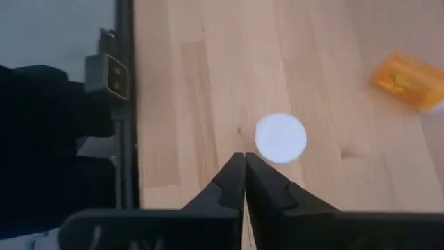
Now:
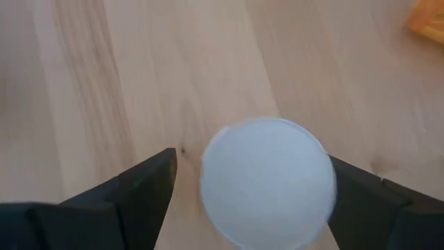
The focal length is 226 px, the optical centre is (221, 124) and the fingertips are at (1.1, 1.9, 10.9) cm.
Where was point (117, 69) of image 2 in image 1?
[209, 85]
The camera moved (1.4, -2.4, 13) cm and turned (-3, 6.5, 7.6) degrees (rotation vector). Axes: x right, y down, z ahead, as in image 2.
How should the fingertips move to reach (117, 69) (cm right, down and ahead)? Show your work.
Match in image 1: (209, 85)
Lens distortion: small
Corrected for the turn = (209, 85) rotated by (3, -6.5, -7.6) degrees = (177, 76)
Shift in x = 177 - 117 = 60 px
Pixels from centre = 177 - 221 = -44 px
Depth = (focal length * move right - pixels from centre * move ahead) / shift = (226 * 1.4 - (-44) * 13) / 60 = (316.4 - (-572)) / 60 = 888.4 / 60 = 14.8 cm
Right of the camera = (x - centre x) * depth / focal length = (117 - 221) * 14.8 / 226 = -6.8 cm
Down from the camera = (y - centre y) * depth / focal length = (69 - 124) * 14.8 / 226 = -3.6 cm
From the fingertips = (right, down, depth) - fingertips = (-6.8, -3.6, 14.8) - (1.1, 1.9, 10.9) = (-7.9, -5.5, 3.9) cm
Would the fingertips close on that exact spot? no
